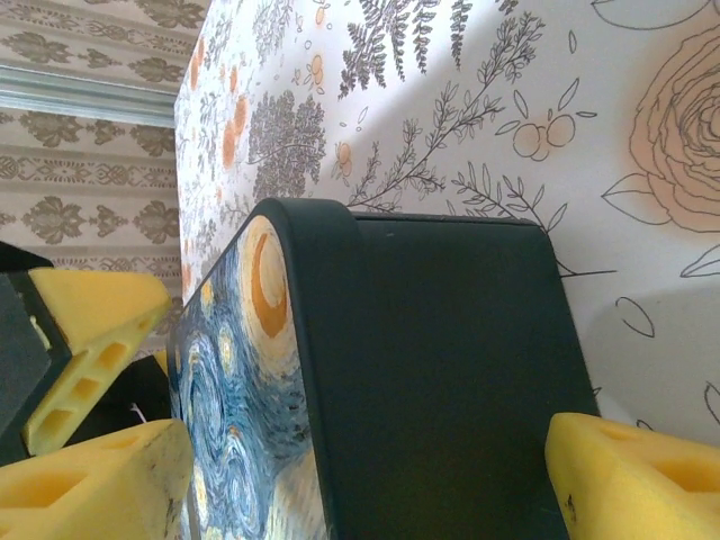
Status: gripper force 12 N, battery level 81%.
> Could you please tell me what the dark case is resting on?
A white floral-printed surface
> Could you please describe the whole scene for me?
A dark, rounded case-like object with a swirling blue and yellow painted design on one side rests on a white surface printed with flowers, leaves and berries. Yellow gripper parts are visible around the lower part of the view. Beige patterned wallpaper or fabric can be seen at the upper left.
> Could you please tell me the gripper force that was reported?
12 N
> Say the depth of the spot at pixel [74, 375].
13.0 centimetres
> How far from the camera would you say the box at [450, 371] is?
8.8 centimetres
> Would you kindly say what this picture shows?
It shows a close-up of a dark case with a Starry Night style design on a floral-printed surface, with yellow gripper parts nearby.
> Depth to the spot at pixel [532, 488], please.
8.9 centimetres
